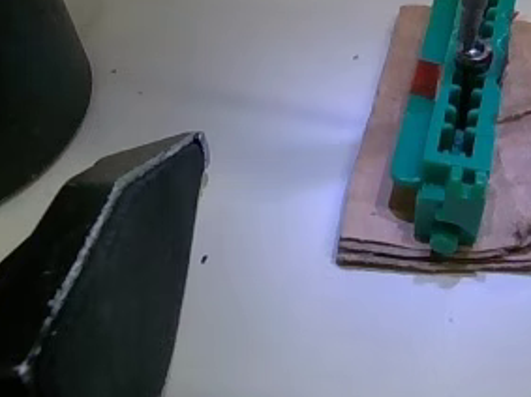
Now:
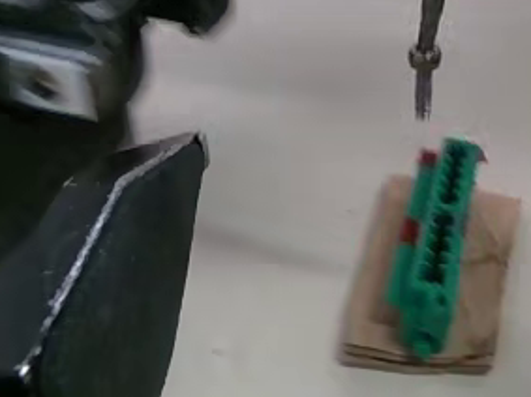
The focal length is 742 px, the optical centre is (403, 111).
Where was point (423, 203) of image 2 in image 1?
[444, 42]
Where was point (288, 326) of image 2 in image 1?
[268, 214]
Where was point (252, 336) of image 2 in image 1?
[222, 228]
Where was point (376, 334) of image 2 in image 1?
[383, 224]
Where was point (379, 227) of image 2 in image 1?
[388, 77]
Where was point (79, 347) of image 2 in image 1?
on the gripper
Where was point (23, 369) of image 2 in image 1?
on the gripper
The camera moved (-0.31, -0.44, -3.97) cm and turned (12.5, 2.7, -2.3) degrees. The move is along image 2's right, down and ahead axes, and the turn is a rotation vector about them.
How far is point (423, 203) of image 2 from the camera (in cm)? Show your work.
Same point in image 1: (444, 42)
Lens distortion: small
With the camera's turn undone = (444, 42) rotated by (-12.5, -2.7, 2.3) degrees = (408, 206)
Parallax in x = 408 - 423 = -15 px
Pixels from centre = 408 - 403 = 5 px
Depth = (focal length · move right - pixels from centre · move ahead) / parallax = (742 · (-0.31) - 5 · (-3.97)) / (-15) = (-230.02 - (-19.85)) / (-15) = -210.17 / (-15) = 14.0 cm
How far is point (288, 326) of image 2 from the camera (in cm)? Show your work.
Same point in image 1: (268, 214)
Lens distortion: small
With the camera's turn undone = (268, 214) rotated by (-12.5, -2.7, 2.3) degrees = (215, 382)
Parallax in x = 215 - 288 = -73 px
Pixels from centre = 215 - 403 = -188 px
Depth = (focal length · move right - pixels from centre · move ahead) / parallax = (742 · (-0.31) - (-188) · (-3.97)) / (-73) = (-230.02 - 746.36) / (-73) = -976.38 / (-73) = 13.4 cm
